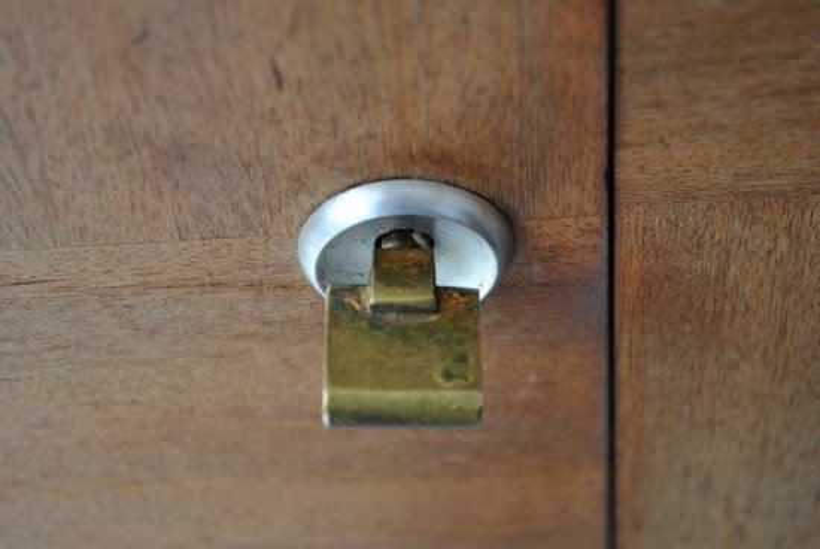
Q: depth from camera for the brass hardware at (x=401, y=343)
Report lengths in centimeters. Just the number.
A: 20.8
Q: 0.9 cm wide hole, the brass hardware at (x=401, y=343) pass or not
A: No
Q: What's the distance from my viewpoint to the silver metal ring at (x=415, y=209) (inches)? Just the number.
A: 8.4
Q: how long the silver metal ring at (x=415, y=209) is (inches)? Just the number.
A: 1.3
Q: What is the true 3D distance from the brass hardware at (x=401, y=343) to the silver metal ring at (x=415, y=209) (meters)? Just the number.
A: 0.021
